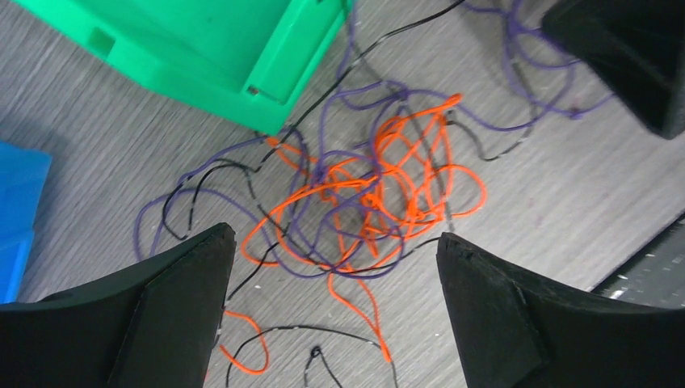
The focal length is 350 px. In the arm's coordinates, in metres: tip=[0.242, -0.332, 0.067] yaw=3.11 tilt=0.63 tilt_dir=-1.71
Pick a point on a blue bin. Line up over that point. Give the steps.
Blue bin: pixel (24, 163)
Where the gripper would land: (328, 203)
Error right in the picture: about -0.131 m
Error up in the picture: about 0.031 m
Picture right, in the arm's axes = (cos(yaw), sin(yaw)) = (cos(3.11), sin(3.11)) = (-1.000, 0.032)
Picture up, in the arm's axes = (-sin(yaw), cos(yaw)) = (-0.032, -1.000)
Move = error right * picture right + error up * picture up = -0.131 * (-1.000, 0.032) + 0.031 * (-0.032, -1.000) = (0.130, -0.035) m
Target = tip + move = (0.242, -0.332) + (0.130, -0.035) = (0.372, -0.367) m
Length of the move = sqrt(0.130^2 + (-0.035)^2) = 0.135 m
Lined up to begin with (within 0.02 m)? 0.135 >= 0.02, so no
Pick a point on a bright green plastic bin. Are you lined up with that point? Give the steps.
Bright green plastic bin: pixel (227, 54)
Where the gripper would land: (328, 203)
Error right in the picture: about -0.051 m
Error up in the picture: about 0.080 m
Picture right, in the arm's axes = (cos(yaw), sin(yaw)) = (cos(3.11), sin(3.11)) = (-1.000, 0.032)
Picture up, in the arm's axes = (-sin(yaw), cos(yaw)) = (-0.032, -1.000)
Move = error right * picture right + error up * picture up = -0.051 * (-1.000, 0.032) + 0.080 * (-0.032, -1.000) = (0.048, -0.082) m
Target = tip + move = (0.242, -0.332) + (0.048, -0.082) = (0.290, -0.414) m
Length of the move = sqrt(0.048^2 + (-0.082)^2) = 0.095 m
Lined up (within 0.02 m)? 0.095 >= 0.02, so no
